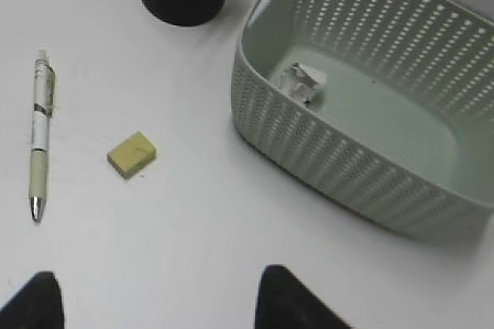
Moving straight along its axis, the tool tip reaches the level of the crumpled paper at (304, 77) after 316 mm.
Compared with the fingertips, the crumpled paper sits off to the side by 115 mm to the right.
